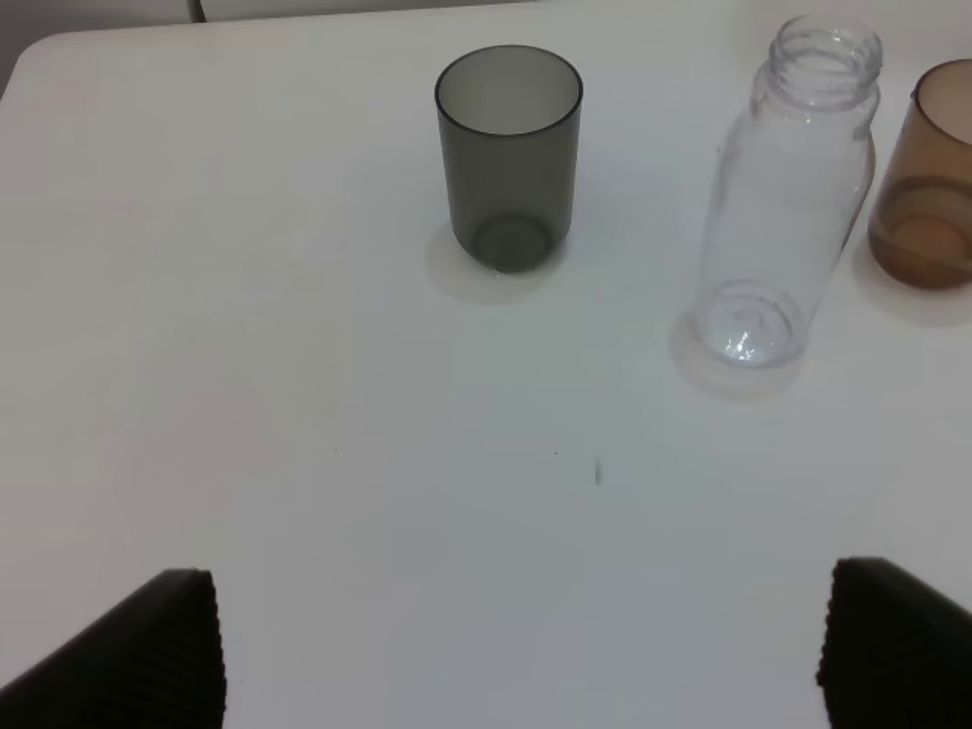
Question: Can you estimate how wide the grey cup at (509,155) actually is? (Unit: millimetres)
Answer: 63 mm

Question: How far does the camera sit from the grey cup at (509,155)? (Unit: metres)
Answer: 0.416 m

